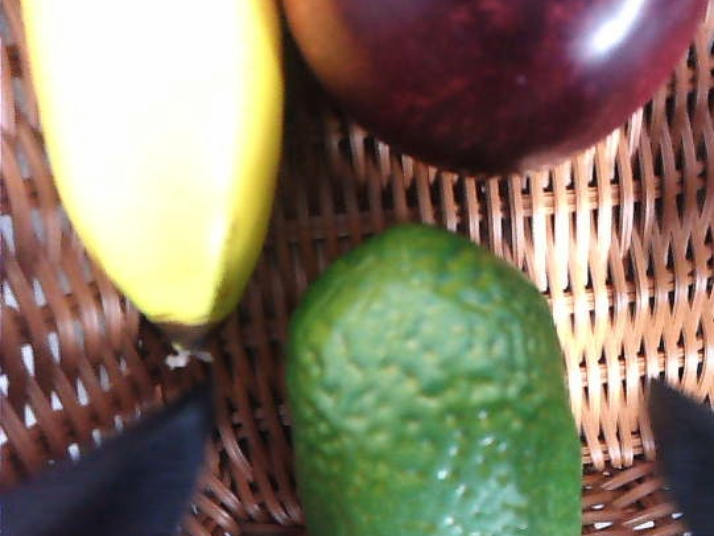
How much space is there between your fingertips and the dark purple-red fruit, in mm? Answer in JSON.
=> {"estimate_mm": 73}
Where is the wicker basket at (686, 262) relative to my fingertips, in my own frame, in mm? Answer in JSON. Positive means right and down and forward.
=> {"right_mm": 64, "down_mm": -15, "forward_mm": 37}
The banana is to the right of the end effector, true? Answer in JSON.
=> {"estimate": false}
How far off is the avocado from whoever took this picture, in mm? Answer in JSON.
=> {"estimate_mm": 92}
